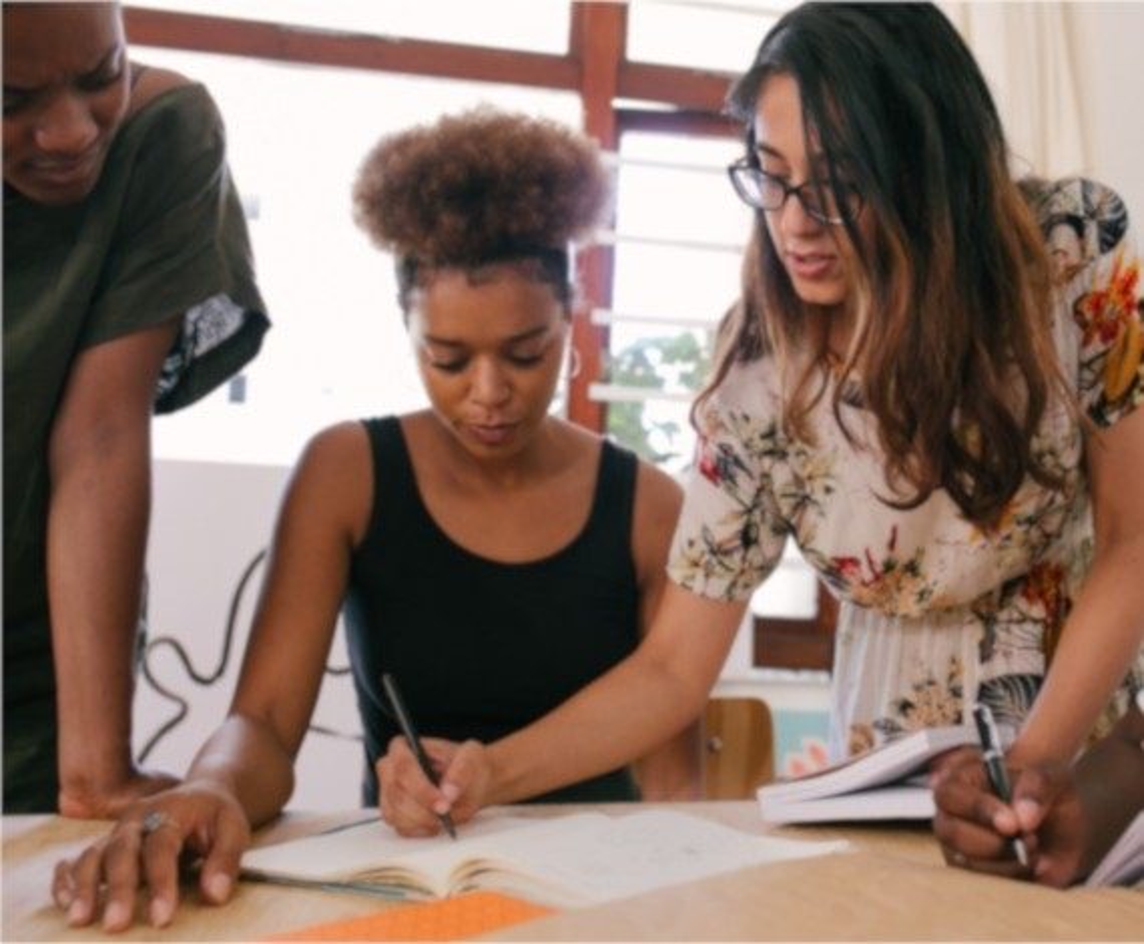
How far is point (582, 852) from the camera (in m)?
0.992
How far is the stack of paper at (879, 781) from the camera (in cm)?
114.3
